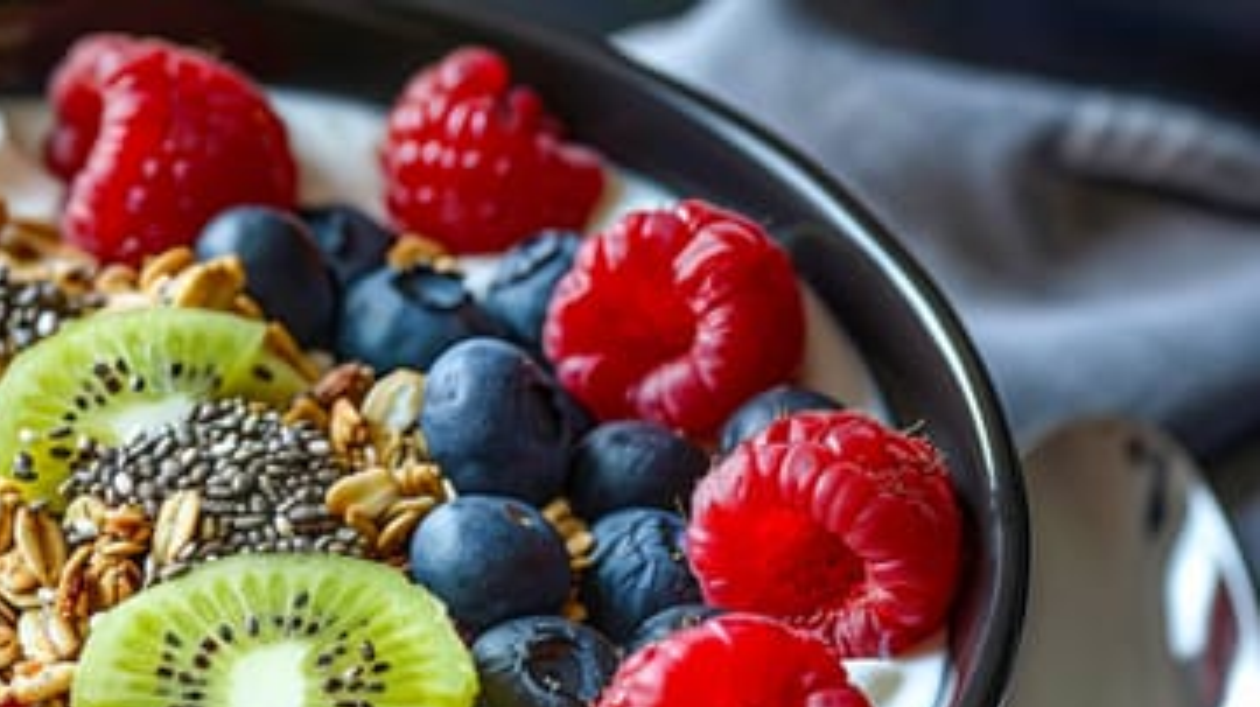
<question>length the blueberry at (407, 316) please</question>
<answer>0.6 inches.</answer>
